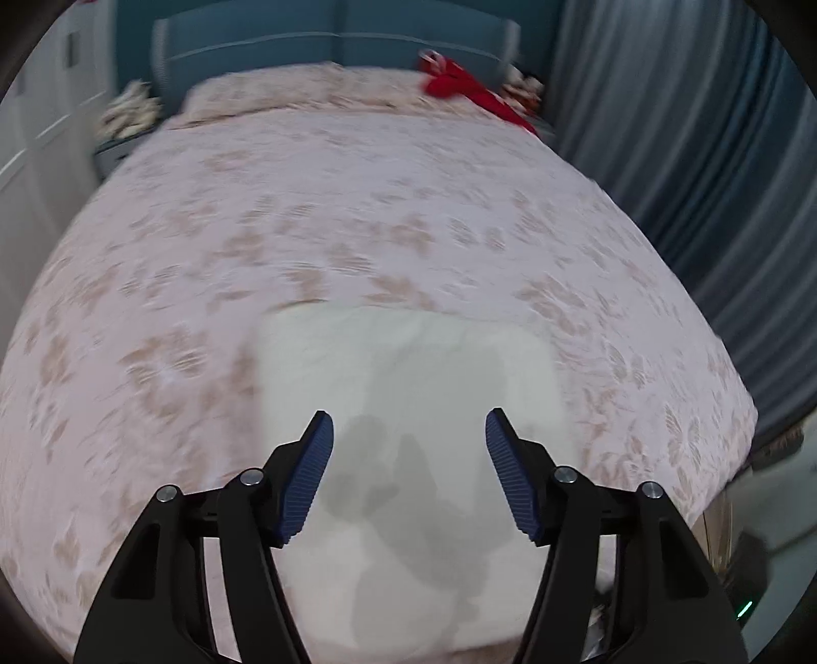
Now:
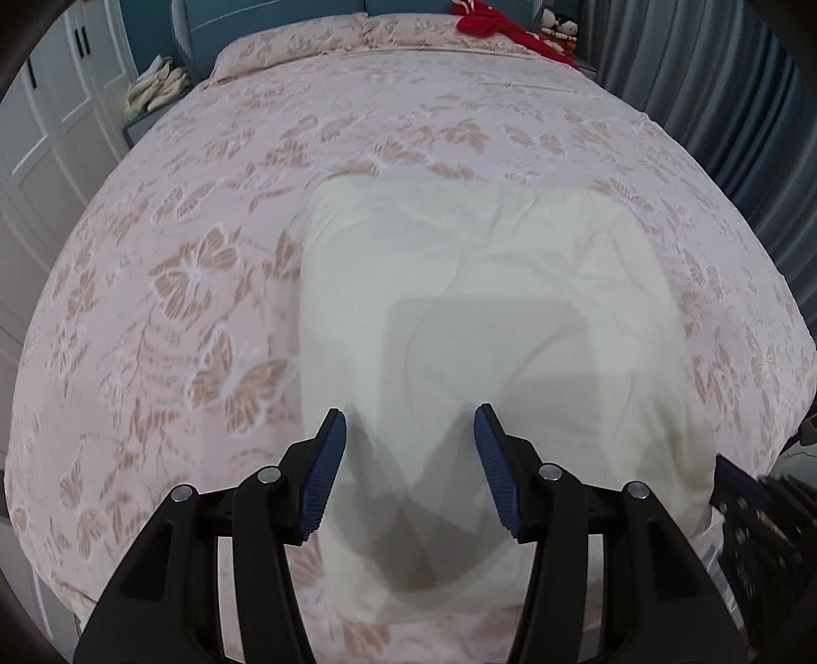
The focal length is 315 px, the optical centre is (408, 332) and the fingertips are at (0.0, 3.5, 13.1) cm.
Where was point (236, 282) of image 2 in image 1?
[202, 390]
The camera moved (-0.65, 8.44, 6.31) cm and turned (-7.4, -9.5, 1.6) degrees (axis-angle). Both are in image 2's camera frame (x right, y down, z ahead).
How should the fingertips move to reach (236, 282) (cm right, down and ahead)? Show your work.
Match in image 1: (202, 390)
Lens distortion: too large to triangulate
Estimated depth ≈ 29.4 cm
Right of the camera ≈ -18.1 cm
Down from the camera ≈ -5.3 cm
Offset = (right, down, depth) - fingertips = (-18.1, -5.3, 29.4) - (0.0, 3.5, 13.1) = (-18.1, -8.8, 16.3) cm
Between the fingers? no
